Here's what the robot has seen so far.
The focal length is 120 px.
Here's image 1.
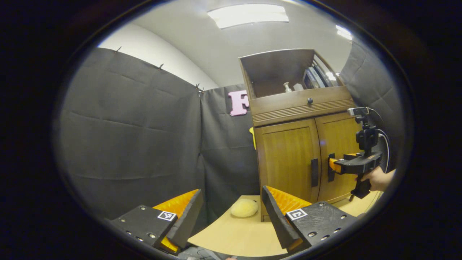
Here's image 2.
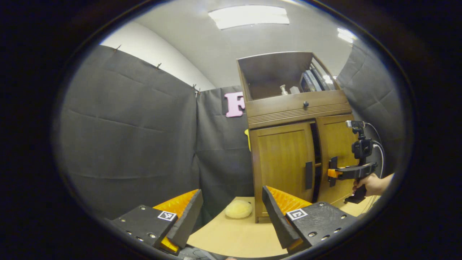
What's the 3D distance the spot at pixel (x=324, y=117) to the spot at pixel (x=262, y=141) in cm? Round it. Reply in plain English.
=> approx 28 centimeters
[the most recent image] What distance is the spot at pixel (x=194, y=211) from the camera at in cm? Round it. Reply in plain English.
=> About 9 centimeters.
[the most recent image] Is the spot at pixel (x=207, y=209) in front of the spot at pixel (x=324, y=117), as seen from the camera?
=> no
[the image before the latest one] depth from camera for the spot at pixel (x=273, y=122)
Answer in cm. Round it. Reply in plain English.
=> Around 41 centimeters.
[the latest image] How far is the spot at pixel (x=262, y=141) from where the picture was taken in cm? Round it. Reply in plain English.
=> Looks like 43 centimeters.
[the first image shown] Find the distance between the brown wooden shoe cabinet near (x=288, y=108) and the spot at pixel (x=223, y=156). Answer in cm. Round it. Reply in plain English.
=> Best guess: 75 centimeters.
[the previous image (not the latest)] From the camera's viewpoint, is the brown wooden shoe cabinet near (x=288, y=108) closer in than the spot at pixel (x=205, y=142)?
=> yes
